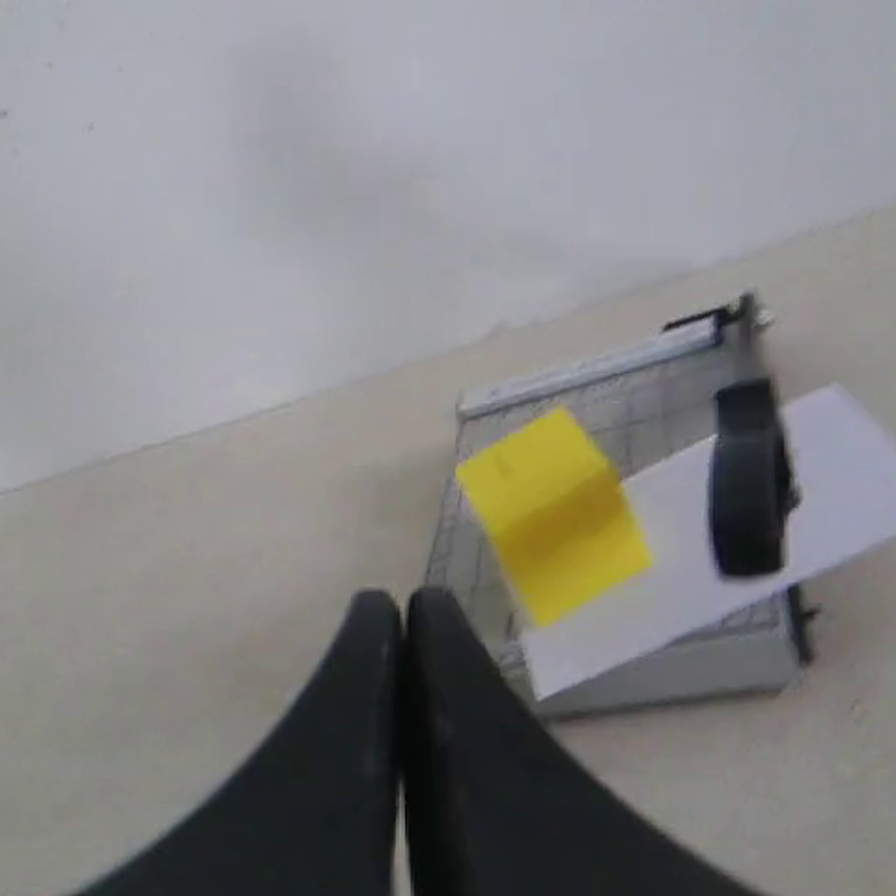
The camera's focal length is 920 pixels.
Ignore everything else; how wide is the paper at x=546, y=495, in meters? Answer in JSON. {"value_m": 0.062}
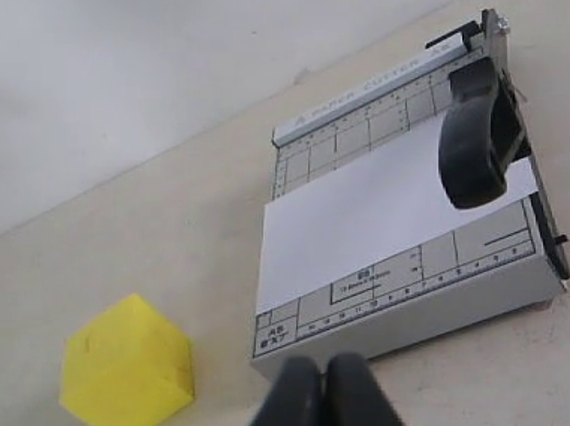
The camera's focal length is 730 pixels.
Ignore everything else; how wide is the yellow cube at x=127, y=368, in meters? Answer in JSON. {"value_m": 0.089}
